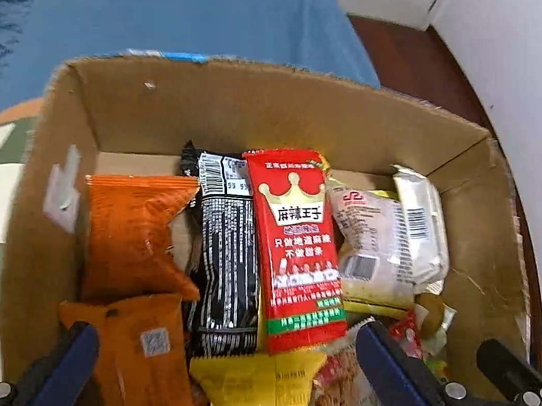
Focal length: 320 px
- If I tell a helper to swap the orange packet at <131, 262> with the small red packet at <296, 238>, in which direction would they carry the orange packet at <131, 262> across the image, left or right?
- Right
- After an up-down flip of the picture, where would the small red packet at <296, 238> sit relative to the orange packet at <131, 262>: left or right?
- Right
